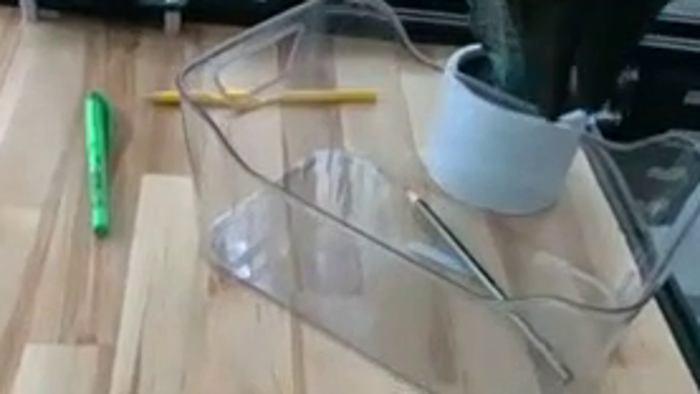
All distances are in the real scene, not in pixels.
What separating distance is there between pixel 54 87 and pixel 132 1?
11.1 centimetres

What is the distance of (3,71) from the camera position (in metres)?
0.600

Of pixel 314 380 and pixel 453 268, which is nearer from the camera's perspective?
pixel 314 380

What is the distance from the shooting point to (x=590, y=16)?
1.096ft

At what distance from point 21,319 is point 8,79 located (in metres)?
0.233

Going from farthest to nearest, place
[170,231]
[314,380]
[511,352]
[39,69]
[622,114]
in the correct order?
[622,114]
[39,69]
[170,231]
[511,352]
[314,380]

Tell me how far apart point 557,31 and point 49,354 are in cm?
28.4

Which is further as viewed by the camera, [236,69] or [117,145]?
[236,69]

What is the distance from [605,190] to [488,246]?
12.1 cm

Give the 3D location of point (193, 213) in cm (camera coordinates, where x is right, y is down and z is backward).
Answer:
(-9.5, 1.1, -50.9)

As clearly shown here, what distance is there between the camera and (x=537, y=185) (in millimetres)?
540

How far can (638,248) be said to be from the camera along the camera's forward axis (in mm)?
538

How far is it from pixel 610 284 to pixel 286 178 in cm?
22.0

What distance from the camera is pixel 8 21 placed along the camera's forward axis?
65.7 cm

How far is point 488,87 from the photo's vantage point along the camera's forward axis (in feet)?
1.722

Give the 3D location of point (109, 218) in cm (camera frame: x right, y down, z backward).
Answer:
(-14.1, 1.4, -49.3)

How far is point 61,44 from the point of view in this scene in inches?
25.24

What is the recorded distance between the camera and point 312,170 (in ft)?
1.829

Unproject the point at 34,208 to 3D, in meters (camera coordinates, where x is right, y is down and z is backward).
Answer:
(-0.185, 0.008, -0.493)

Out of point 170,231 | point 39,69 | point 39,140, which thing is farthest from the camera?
point 39,69

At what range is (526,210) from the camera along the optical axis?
0.550 m

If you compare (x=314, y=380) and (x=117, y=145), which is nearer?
(x=314, y=380)

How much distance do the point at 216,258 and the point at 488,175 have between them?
0.603 feet
